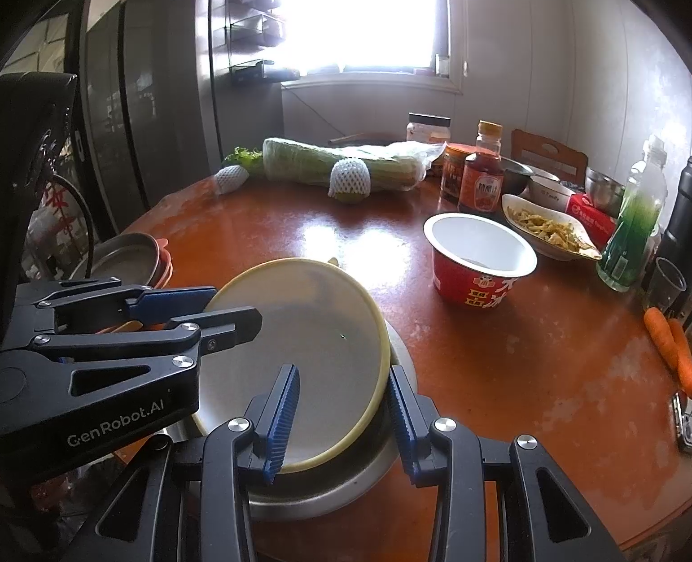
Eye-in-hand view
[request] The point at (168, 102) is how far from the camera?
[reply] Roughly 72.0 centimetres.
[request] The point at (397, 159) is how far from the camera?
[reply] Roughly 39.7 centimetres.
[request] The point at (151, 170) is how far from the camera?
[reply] Roughly 92.5 centimetres.
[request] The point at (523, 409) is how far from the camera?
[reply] Roughly 15.0 centimetres.
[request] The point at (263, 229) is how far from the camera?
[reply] Roughly 35.1 centimetres.
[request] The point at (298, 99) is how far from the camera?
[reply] Roughly 123.1 centimetres.
